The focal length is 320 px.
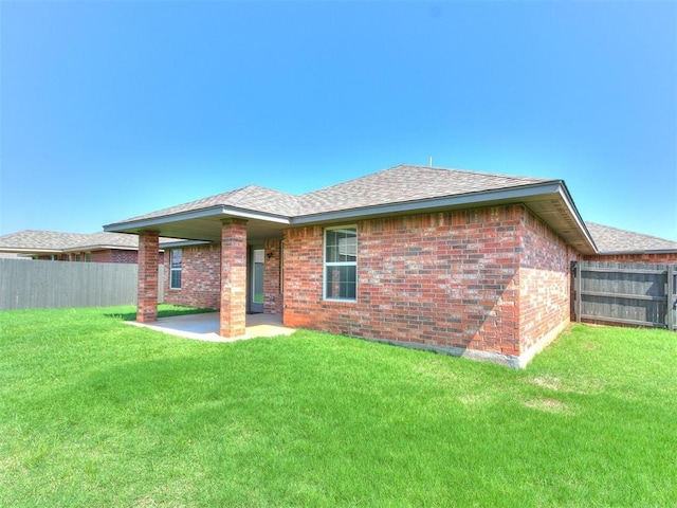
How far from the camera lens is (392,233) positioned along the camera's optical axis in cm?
672

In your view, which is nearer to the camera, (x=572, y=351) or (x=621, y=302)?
(x=572, y=351)

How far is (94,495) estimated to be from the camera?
2287 millimetres

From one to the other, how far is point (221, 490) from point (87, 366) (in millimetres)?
4310

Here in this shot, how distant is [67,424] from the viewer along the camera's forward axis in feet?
11.0

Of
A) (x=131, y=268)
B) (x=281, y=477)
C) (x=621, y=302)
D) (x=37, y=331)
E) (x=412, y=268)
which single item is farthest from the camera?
(x=131, y=268)

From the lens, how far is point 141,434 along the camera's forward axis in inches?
124

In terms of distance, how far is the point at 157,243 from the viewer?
9867 millimetres

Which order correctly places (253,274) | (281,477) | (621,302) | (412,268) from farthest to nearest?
(253,274) → (621,302) → (412,268) → (281,477)

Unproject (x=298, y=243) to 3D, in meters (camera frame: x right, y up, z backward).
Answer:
(-1.01, 0.26, -8.24)

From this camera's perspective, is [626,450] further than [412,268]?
No

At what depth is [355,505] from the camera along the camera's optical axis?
7.06 feet

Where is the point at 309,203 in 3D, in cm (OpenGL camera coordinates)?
(-77, 132, -851)

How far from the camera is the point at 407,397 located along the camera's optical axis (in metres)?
4.01

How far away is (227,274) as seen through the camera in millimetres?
7059

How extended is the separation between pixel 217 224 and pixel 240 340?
326 centimetres

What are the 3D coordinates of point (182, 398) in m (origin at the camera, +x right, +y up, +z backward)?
(-1.92, -1.77, -3.97)

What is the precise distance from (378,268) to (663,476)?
16.1 feet

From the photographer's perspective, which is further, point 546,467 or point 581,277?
point 581,277

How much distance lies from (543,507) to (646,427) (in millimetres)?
2197

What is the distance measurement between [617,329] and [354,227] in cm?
817

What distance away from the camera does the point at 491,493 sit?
226 centimetres

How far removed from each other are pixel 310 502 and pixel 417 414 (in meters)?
1.73
